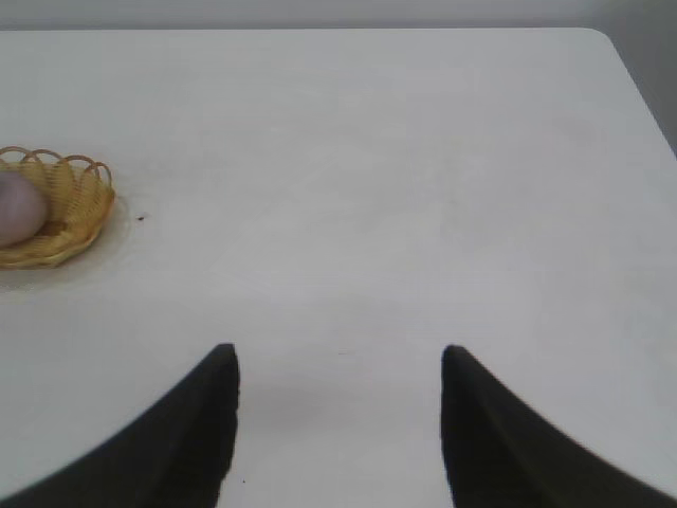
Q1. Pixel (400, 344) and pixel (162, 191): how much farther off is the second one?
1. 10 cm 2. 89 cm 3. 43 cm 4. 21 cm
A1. 1.

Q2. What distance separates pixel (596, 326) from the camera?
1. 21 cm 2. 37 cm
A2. 2.

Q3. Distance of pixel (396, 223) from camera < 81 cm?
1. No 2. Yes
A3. 2.

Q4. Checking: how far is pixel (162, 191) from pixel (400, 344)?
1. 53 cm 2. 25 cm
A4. 2.

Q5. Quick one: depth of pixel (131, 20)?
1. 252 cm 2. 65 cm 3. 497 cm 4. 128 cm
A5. 2.

